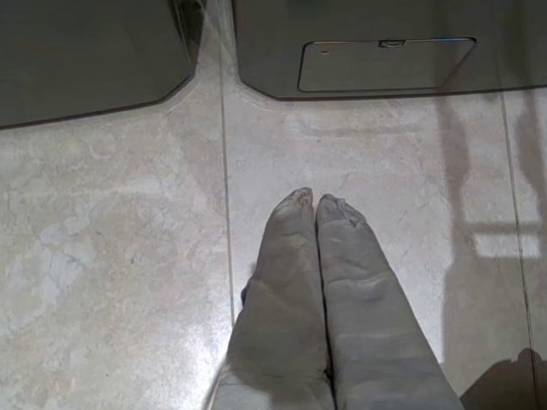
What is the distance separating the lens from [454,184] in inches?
25.77

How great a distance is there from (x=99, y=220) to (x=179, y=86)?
0.18 meters

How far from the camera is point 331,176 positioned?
65.4 cm

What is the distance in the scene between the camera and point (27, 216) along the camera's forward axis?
63.5 cm

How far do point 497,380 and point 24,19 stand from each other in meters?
0.58

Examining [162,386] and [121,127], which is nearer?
[162,386]

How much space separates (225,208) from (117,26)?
23.2cm

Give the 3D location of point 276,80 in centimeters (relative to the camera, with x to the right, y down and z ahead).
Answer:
(0.2, -13.3, 61.6)

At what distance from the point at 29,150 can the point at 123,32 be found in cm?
22.9

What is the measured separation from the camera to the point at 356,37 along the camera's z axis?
20.49 inches

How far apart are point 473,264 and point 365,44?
0.908 ft

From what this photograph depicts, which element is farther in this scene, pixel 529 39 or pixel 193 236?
pixel 193 236

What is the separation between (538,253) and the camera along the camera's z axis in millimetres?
639

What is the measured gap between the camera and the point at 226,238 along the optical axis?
2.088ft

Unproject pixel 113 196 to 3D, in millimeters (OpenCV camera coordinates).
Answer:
(-184, -9, 643)

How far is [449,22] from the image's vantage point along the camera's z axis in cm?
50.8

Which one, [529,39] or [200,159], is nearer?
[529,39]

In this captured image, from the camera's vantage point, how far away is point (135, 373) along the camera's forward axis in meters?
0.60

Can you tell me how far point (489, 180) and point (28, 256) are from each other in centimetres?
53.5

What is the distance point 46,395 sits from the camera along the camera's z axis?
59.6cm

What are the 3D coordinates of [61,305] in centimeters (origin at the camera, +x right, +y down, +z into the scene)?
(-23.8, 11.3, 61.6)
